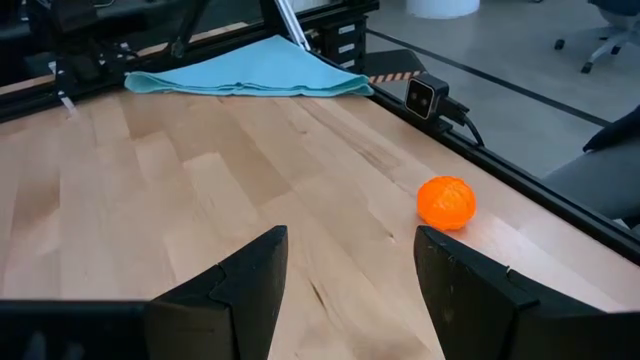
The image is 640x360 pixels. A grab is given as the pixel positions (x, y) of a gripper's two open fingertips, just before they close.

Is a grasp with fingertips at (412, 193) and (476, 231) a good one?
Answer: Yes

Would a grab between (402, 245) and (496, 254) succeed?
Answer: No

